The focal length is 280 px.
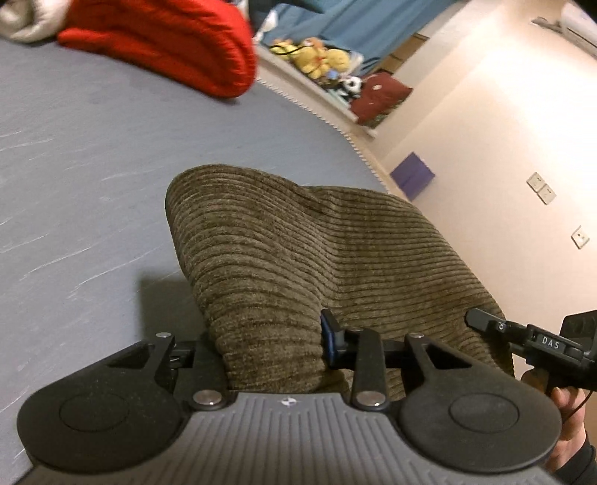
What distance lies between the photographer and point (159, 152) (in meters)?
0.385

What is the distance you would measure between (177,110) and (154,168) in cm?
24.9

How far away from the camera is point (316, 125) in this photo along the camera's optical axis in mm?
1331

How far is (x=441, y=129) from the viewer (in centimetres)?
166.5

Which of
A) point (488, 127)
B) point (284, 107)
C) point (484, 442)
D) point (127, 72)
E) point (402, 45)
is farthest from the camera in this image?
point (402, 45)

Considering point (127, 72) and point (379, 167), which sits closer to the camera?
point (127, 72)

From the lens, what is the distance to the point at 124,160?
0.323 meters

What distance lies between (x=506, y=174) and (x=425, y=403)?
1.848 meters

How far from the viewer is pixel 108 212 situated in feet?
0.858

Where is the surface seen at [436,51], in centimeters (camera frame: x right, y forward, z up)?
(100.0, 141.3, 144.7)

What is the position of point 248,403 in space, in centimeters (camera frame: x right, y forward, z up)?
(-1.2, 6.1, -3.6)

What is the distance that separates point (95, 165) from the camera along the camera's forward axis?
0.921 feet

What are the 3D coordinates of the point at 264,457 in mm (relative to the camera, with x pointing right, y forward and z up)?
(-6, 45, -40)

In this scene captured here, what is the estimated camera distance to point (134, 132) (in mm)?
370

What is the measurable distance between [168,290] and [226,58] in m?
0.691

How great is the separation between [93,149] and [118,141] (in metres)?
0.049

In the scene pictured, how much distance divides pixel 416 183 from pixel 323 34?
1.440 metres

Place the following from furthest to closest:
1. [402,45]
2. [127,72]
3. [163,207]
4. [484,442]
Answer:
[402,45] > [127,72] > [163,207] > [484,442]

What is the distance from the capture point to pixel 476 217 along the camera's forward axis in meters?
1.439

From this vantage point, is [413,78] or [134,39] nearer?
[134,39]

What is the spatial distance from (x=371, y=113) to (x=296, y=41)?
2.756 feet

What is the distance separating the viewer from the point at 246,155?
57.7 cm
